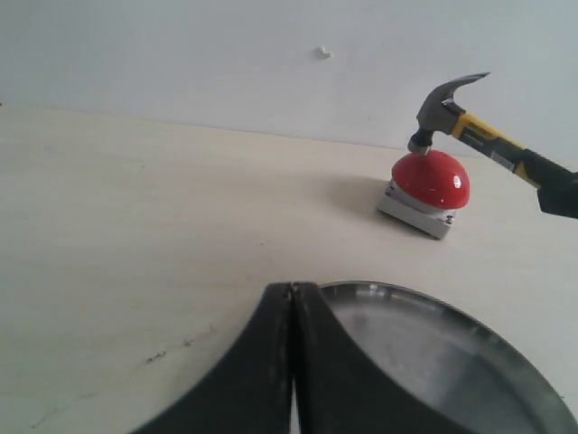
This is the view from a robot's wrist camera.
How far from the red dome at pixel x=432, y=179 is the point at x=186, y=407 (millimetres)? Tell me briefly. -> Best guess: 455 millimetres.
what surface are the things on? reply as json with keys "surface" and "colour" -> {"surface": "table", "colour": "pale beige"}
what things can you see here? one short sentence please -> a hammer, a red dome-shaped button on a grey base, a dark round plate or pan, and a dark gripper at the bottom edge.
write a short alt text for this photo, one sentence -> a hammer with its head resting on or just above a red dome-shaped button on a pale table, seen from a robot's gripper.
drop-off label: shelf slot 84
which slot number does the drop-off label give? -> slot 84
